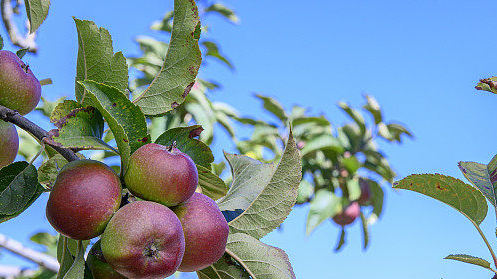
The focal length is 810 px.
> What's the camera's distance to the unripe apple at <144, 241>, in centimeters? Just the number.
56.0
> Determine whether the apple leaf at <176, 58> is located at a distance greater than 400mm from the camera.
Yes
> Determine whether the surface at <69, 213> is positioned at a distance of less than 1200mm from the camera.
Yes
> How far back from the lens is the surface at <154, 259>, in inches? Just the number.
22.5
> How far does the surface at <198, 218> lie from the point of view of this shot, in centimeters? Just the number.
60.6
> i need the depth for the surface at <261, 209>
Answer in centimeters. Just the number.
68.6
